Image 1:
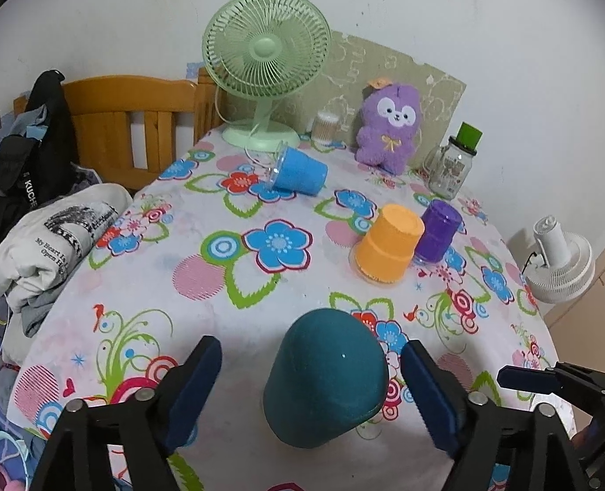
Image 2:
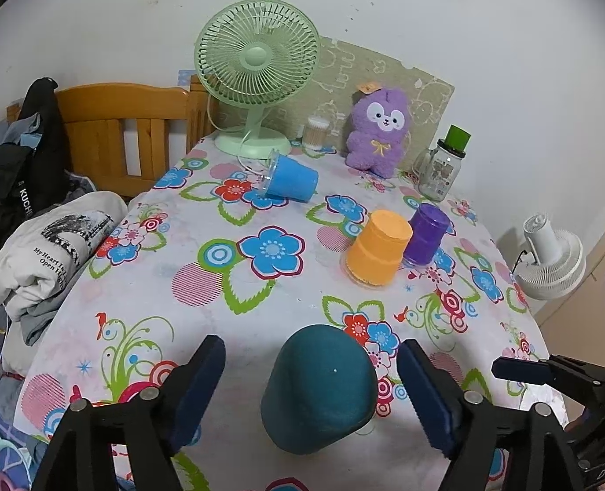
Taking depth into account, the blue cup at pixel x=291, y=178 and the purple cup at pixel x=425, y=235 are twenty-one centimetres apart.
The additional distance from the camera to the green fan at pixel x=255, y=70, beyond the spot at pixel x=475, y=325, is six centimetres.
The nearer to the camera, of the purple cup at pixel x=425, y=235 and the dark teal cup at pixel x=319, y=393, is the dark teal cup.
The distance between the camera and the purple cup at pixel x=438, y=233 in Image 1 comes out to thirty-three centimetres.
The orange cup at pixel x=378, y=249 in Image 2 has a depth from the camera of twenty-nine centimetres.
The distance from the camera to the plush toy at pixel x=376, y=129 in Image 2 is fifty-five centimetres.
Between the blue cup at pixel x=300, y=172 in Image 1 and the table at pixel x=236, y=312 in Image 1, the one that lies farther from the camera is the blue cup.
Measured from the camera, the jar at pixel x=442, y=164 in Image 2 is fifty-four centimetres away.
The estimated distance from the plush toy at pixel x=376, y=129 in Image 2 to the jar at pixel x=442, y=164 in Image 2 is seventeen centimetres.
